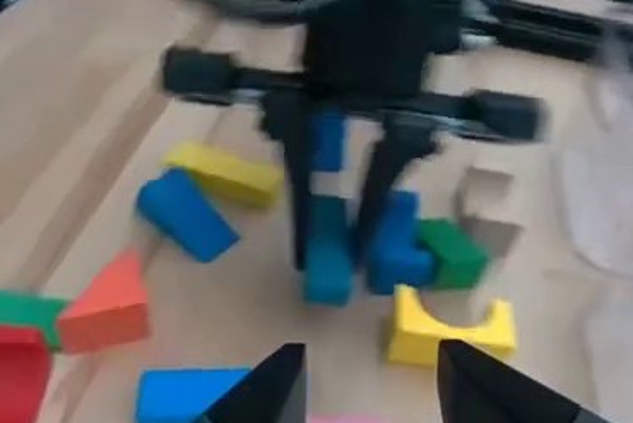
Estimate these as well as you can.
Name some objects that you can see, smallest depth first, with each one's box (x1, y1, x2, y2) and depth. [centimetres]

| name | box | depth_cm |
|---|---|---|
| red triangular block | [56, 250, 151, 353] | 26.1 |
| yellow block | [387, 284, 517, 368] | 27.7 |
| green block | [417, 219, 489, 289] | 31.7 |
| blue block | [137, 168, 238, 262] | 32.5 |

